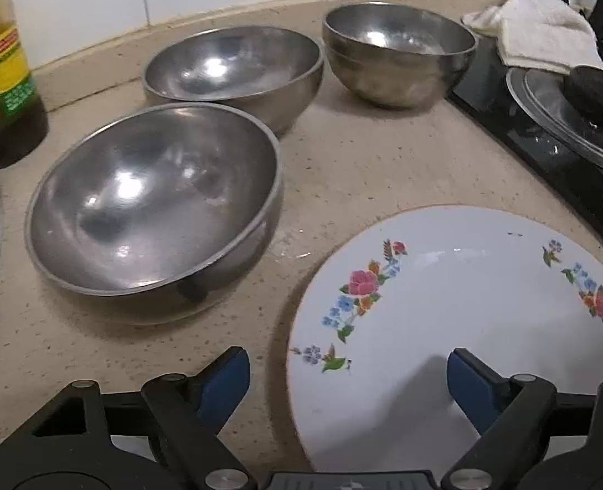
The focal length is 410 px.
### how far away is the stove at (x=602, y=198) from the camera in this shot
Give it in millimeters. No need to be exact.
222 mm

### For the spot at (x=465, y=359) and the spot at (x=254, y=426), which is farther from the camera?
The spot at (x=254, y=426)

### camera to the spot at (x=67, y=60) distance pls
Give it in millimeters. No need to be exact.
298 mm

### Could you estimate how far the spot at (x=267, y=29) is from the camera? Give it in millimeters. No need to be exact.
272 mm

### Say whether the spot at (x=356, y=446) sits closer to the lens than the spot at (x=231, y=324) does. Reply YES or NO.
YES

### Between the stove at (x=602, y=198) and the spot at (x=465, y=359), how far is it? Give it in millimeters. No need to be exact.
190 mm

### Judge whether the spot at (x=514, y=149) lies more than 200 mm away from the camera. Reply YES or NO.
YES

### How far would I have to move to get from the spot at (x=231, y=324) to the spot at (x=356, y=446) in a straight line? Give it in millimeters. No need to be exact.
77 mm

